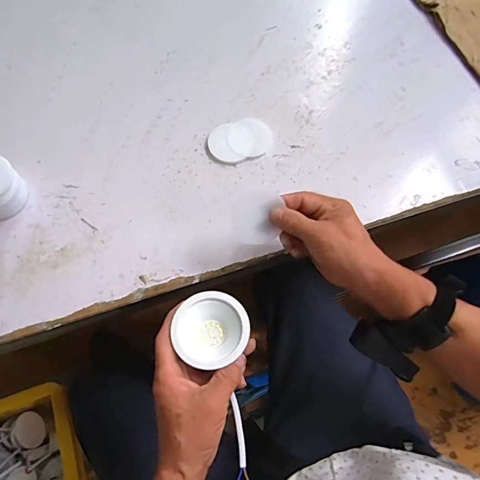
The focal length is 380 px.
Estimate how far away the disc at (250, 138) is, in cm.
49.8
